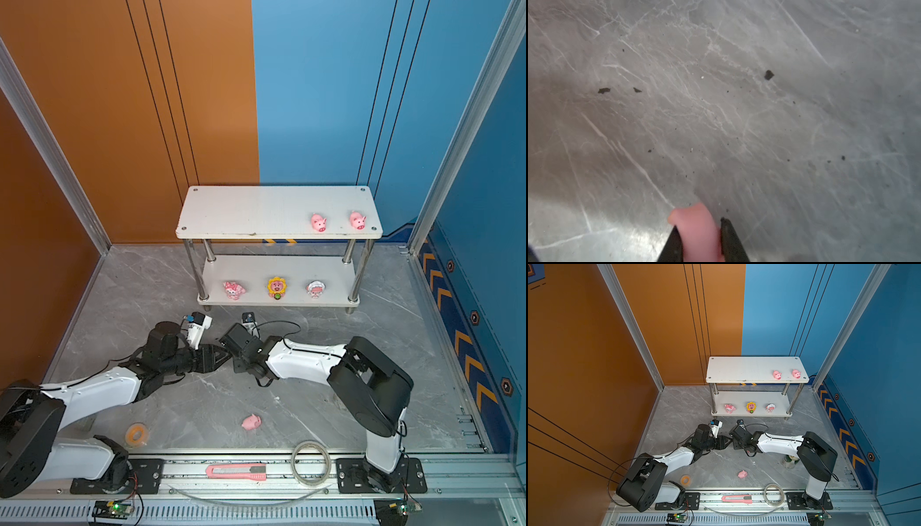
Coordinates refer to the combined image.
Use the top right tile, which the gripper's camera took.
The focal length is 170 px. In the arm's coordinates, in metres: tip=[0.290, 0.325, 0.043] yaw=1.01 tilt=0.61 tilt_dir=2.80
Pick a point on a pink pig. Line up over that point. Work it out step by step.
Pink pig: pixel (699, 236)
Going straight down, the gripper lands at: (700, 228)
Error right in the image: about 0.002 m
Error up in the image: about 0.002 m
Image right, in the arm's axes = (cos(yaw), sin(yaw)) = (cos(1.01), sin(1.01)) = (0.532, 0.847)
Image up, in the arm's axes = (-sin(yaw), cos(yaw)) = (-0.847, 0.532)
Move = error right * image right + error up * image up = 0.002 * (0.532, 0.847) + 0.002 * (-0.847, 0.532) = (-0.001, 0.003) m
New position = tip + move = (0.290, 0.325) + (-0.001, 0.003) = (0.289, 0.328) m
Distance to move = sqrt((-0.001)^2 + 0.003^2) = 0.003 m
Already lined up (within 0.02 m)? 0.003 < 0.02, so yes
